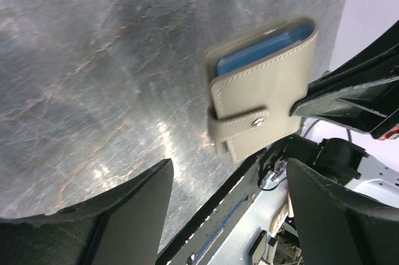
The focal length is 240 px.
Operator: If the end effector travels 99 millimetres straight along where it's pointed, does it stop short of the card holder at [265, 105]?
Robot: no
Operator: How far across, left or right, is the card holder at [265, 105] from the jaws?
Robot: right: 25 millimetres
